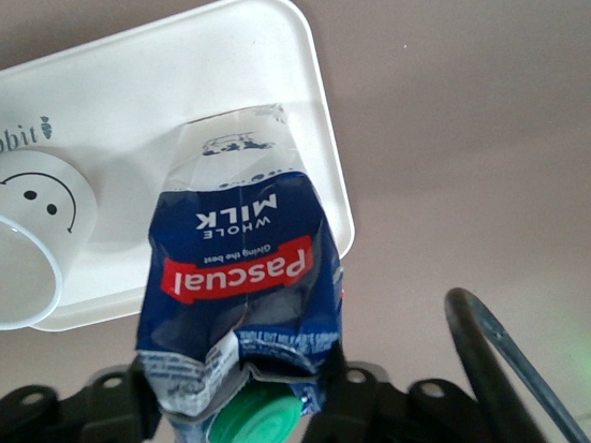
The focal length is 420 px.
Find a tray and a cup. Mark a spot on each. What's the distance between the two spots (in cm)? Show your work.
Tray: pixel (195, 69), depth ≈ 27.3 cm
Cup: pixel (2, 251), depth ≈ 28.2 cm
Offset across the image ≈ 18.1 cm
Depth offset = 28.2 − 27.3 = 0.9 cm
Total distance = √(offset across the image² + depth offset²) = √(18.1² + 0.9²) = 18.1 cm
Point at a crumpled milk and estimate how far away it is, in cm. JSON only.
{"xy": [238, 262], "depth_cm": 14.8}
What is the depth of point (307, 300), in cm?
12.9
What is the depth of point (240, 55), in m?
0.269
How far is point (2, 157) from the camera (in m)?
0.283
